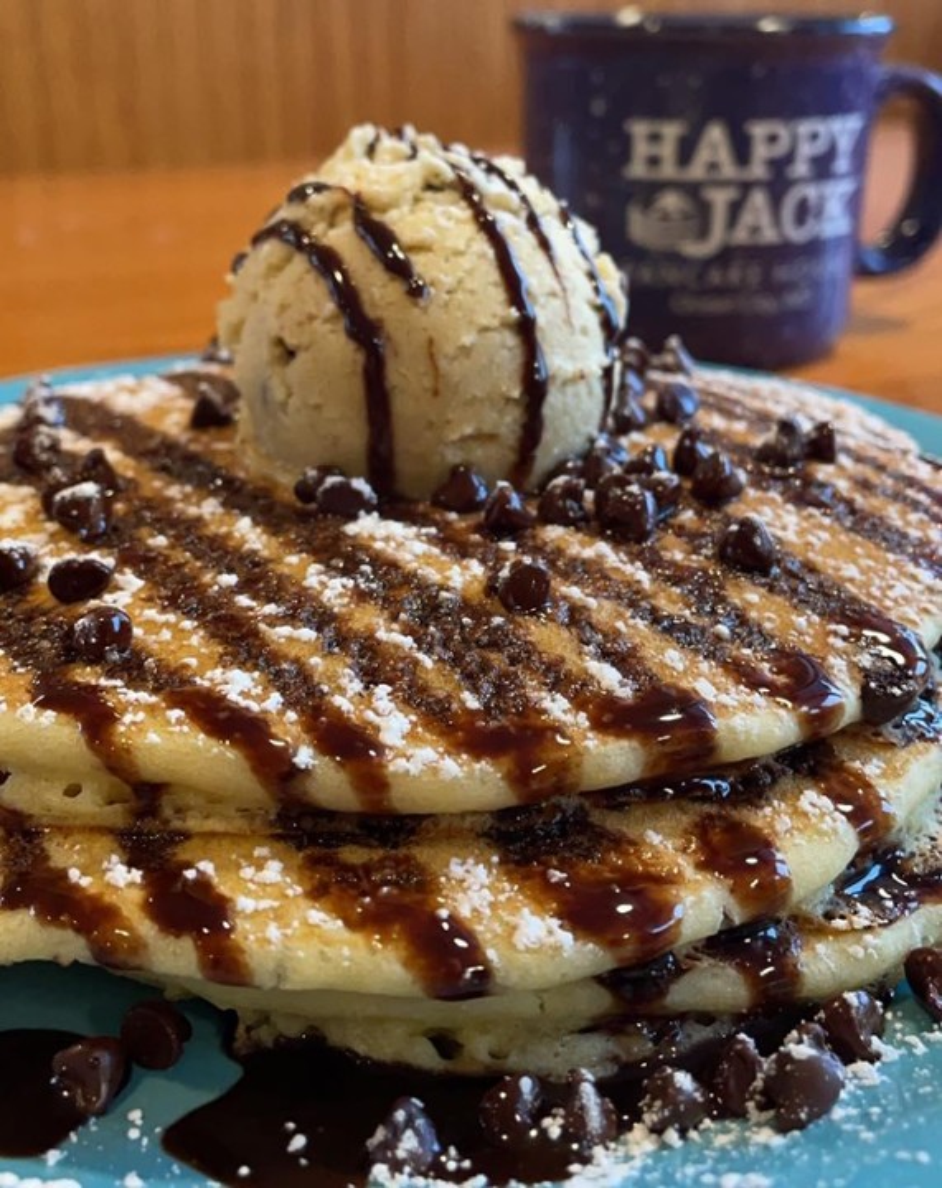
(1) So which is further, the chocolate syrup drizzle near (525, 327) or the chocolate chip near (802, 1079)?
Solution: The chocolate syrup drizzle.
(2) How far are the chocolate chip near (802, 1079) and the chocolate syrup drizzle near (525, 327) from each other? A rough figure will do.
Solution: 4in.
